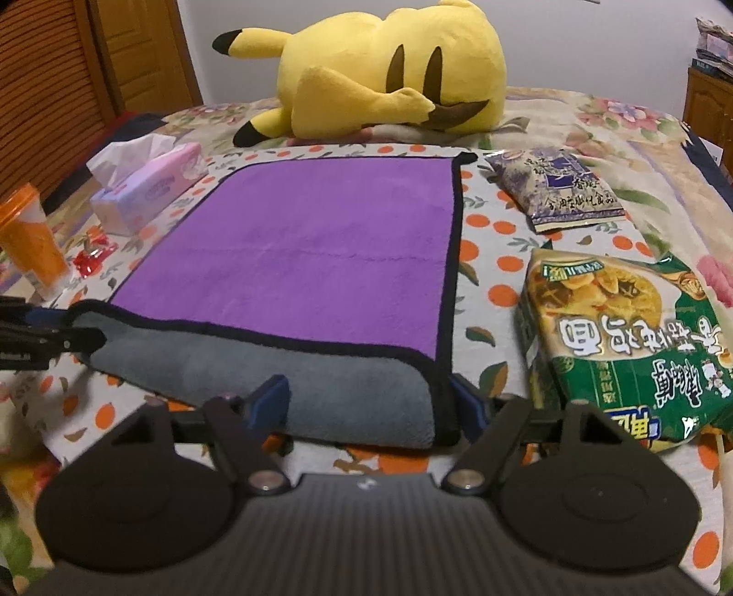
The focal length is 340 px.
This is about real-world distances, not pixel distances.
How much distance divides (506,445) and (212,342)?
17.8cm

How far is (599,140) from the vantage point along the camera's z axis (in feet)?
1.467

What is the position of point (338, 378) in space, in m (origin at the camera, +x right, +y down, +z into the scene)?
(-0.014, 0.037, 0.155)

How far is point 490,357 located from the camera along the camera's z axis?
0.580ft

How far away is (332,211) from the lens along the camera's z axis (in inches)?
11.75

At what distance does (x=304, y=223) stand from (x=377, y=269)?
9.2cm

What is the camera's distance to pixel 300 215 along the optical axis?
0.980 feet

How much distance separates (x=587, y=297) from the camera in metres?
0.148

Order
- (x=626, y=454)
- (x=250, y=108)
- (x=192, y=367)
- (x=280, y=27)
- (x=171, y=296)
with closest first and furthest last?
(x=626, y=454) → (x=192, y=367) → (x=171, y=296) → (x=250, y=108) → (x=280, y=27)

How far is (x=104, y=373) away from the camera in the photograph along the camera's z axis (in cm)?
19.4

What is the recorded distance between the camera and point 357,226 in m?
0.276

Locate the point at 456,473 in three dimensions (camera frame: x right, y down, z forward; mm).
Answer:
(17, 33, 57)

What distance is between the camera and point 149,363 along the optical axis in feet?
0.587

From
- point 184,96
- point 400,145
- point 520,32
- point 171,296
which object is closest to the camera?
point 171,296

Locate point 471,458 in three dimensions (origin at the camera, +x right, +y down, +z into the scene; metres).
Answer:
(0.021, 0.033, 0.063)

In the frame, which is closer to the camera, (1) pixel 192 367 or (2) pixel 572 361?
(2) pixel 572 361

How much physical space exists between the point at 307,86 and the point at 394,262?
12.43 inches

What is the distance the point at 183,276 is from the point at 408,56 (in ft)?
1.378

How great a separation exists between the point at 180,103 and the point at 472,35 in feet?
5.586

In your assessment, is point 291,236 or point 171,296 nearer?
point 171,296

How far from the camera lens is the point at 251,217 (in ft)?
1.017

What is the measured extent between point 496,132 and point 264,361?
1.644 feet

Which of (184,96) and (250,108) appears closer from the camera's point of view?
(250,108)
